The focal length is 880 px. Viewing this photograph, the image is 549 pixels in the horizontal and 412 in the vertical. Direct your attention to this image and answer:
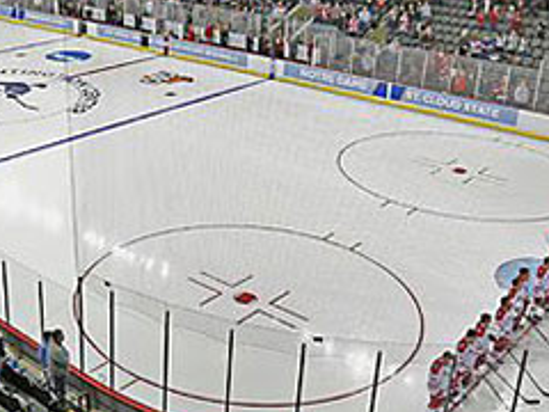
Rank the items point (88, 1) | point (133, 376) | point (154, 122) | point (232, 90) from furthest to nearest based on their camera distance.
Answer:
point (88, 1), point (232, 90), point (154, 122), point (133, 376)

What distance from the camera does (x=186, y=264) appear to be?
49.3 ft

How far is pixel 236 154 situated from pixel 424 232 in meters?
6.15

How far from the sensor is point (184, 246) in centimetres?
1582

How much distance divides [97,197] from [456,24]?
9.82 m

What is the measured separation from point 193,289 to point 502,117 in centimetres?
1405

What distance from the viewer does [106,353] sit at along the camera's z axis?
11.8 meters

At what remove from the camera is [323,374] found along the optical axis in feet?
33.5

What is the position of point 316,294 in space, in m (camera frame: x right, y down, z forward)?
(0.63, 1.44, 14.41)

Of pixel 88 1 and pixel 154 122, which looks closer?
pixel 154 122

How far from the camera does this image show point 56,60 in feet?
105

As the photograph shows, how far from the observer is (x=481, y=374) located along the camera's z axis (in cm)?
1144

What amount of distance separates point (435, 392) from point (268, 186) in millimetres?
9248

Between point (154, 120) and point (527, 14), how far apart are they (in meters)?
9.89

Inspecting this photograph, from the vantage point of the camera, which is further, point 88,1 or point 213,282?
point 88,1

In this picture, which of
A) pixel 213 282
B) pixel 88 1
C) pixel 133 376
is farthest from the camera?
pixel 88 1

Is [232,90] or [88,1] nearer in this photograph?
[232,90]

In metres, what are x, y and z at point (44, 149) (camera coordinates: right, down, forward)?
(-5.77, -1.41, 21.45)

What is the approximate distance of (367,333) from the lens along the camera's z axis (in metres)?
13.5

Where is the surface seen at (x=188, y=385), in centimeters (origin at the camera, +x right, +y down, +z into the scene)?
(-115, 236, 1138)

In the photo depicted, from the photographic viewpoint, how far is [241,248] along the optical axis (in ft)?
52.5

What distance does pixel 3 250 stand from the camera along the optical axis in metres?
15.4

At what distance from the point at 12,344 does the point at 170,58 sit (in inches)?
881
